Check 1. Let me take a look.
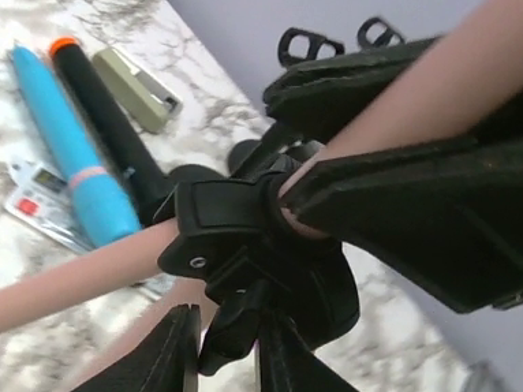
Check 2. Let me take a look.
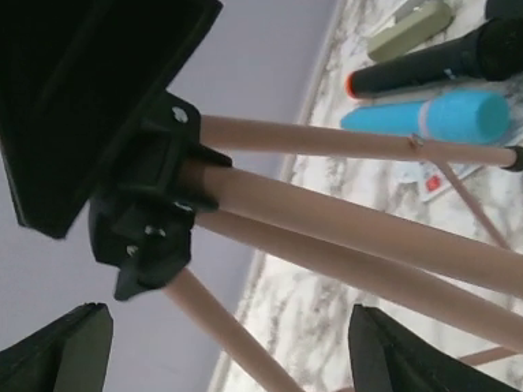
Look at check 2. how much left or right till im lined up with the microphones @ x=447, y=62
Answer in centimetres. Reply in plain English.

Just about 17.7 centimetres right.

